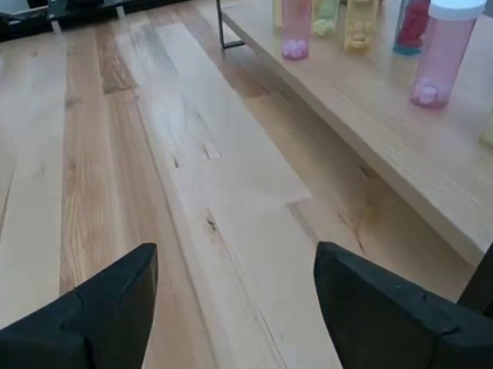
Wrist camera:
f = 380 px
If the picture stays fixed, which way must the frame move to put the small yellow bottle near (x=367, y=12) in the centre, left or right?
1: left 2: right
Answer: 2
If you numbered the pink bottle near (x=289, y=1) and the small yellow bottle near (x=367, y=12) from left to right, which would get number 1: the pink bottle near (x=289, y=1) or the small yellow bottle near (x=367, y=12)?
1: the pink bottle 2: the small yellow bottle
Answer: 1
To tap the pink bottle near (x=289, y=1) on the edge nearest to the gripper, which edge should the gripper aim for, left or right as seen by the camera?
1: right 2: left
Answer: 2
